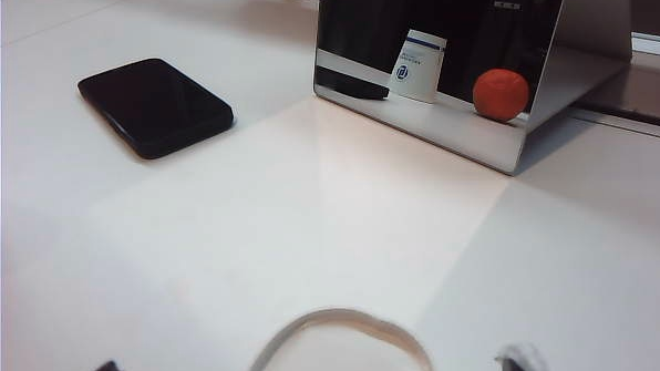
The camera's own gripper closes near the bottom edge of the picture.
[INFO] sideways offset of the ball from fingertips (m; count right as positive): 0.096
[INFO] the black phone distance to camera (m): 0.413
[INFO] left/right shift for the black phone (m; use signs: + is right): -0.161
